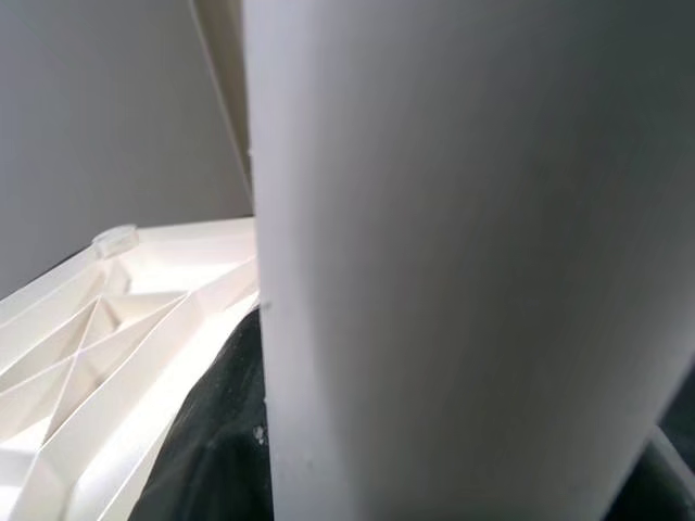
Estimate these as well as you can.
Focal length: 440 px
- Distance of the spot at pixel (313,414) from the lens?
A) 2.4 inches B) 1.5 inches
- A
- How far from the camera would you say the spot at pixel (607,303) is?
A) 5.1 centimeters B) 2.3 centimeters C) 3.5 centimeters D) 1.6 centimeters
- A
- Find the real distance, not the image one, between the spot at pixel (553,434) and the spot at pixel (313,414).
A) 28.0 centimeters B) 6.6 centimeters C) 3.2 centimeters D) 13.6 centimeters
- C
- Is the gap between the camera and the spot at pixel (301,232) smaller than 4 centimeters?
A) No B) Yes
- A
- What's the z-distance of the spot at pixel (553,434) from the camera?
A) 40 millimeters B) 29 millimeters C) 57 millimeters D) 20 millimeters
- C
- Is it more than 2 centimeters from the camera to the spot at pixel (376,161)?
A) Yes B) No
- A
